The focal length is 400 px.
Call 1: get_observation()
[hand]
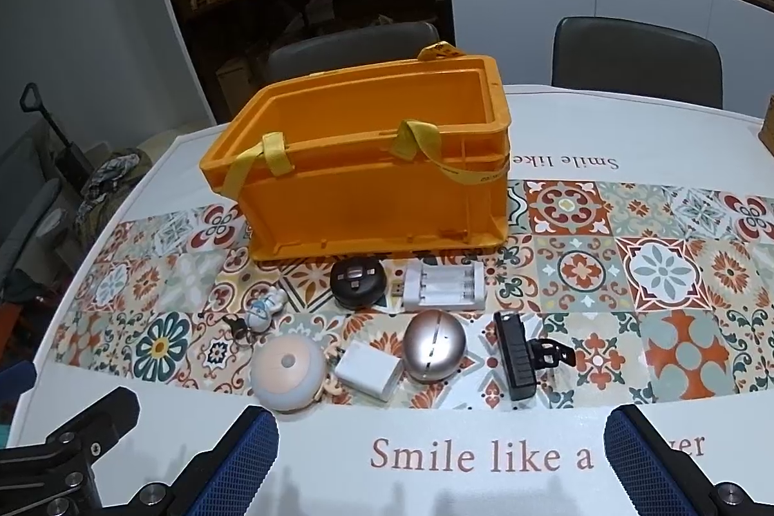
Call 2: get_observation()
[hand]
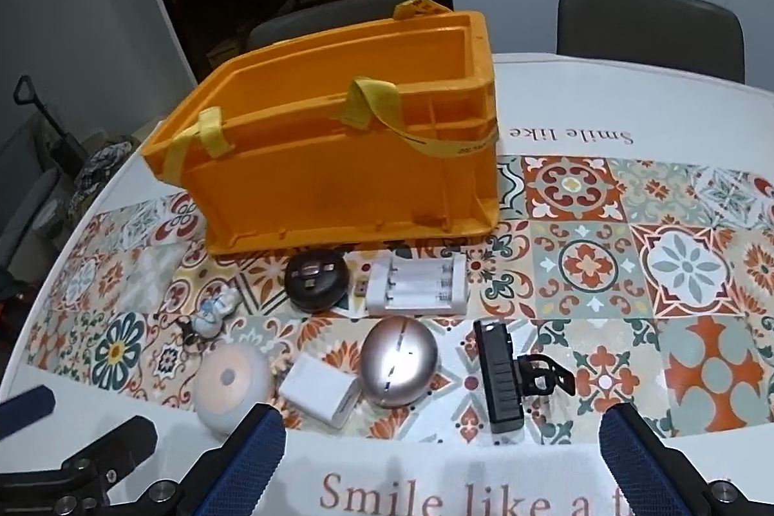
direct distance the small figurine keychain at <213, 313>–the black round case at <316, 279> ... 101 millimeters
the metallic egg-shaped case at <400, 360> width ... 51 millimeters
